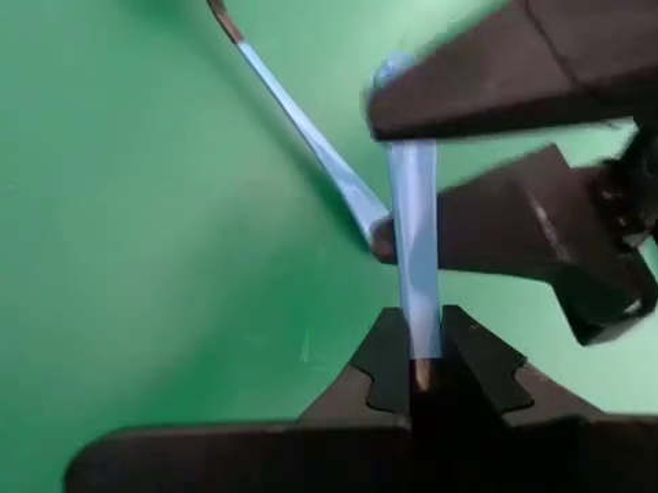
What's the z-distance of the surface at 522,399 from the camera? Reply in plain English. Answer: 61 mm, roughly.
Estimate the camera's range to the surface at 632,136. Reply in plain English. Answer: That's 125 mm.
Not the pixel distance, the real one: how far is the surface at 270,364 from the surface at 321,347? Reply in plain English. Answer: Around 24 mm.
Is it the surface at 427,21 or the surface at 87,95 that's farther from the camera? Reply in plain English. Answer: The surface at 427,21 is the farther one.
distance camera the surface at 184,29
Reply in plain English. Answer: It's roughly 188 mm from the lens.
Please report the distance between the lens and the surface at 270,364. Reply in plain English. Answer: About 173 mm from the camera.
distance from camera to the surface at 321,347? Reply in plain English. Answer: I'd estimate 187 mm.
